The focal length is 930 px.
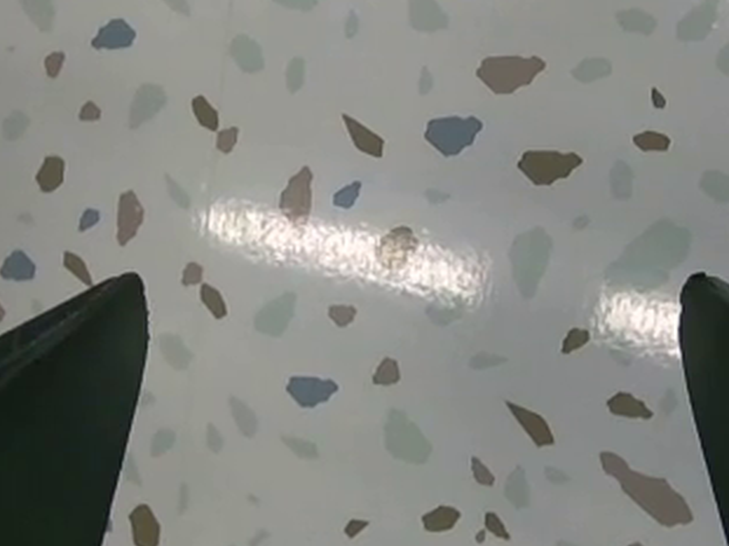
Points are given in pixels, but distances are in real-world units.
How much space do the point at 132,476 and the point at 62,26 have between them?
0.566 feet

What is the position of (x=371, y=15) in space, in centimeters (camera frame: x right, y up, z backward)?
(0.2, 8.3, -29.0)

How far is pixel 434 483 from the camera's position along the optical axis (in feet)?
1.018

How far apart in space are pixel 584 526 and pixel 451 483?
4.5cm

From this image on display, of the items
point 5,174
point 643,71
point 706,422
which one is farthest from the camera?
point 5,174

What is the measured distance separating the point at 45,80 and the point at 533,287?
0.661ft

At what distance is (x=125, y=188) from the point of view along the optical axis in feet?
1.129

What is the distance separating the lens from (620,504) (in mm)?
284

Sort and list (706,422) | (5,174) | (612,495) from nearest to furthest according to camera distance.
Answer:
(706,422), (612,495), (5,174)

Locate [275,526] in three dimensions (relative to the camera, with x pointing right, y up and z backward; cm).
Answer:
(-3.1, -9.0, -34.1)

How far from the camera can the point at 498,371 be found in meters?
0.293

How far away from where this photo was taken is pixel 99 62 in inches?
13.35

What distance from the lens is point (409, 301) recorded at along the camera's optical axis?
0.302 meters

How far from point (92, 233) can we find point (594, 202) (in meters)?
0.190

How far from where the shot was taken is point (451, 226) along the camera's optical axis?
29.1 cm

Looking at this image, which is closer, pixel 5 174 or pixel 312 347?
pixel 312 347

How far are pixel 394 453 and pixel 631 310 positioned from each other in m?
0.095

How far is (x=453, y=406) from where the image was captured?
0.302 meters

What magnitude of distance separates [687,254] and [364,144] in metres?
0.107

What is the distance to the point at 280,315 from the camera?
325mm

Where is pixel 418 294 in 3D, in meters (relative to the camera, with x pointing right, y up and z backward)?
(0.018, -0.006, -0.300)

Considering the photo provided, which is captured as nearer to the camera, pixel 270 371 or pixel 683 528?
pixel 683 528

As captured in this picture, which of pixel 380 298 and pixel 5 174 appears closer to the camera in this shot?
pixel 380 298
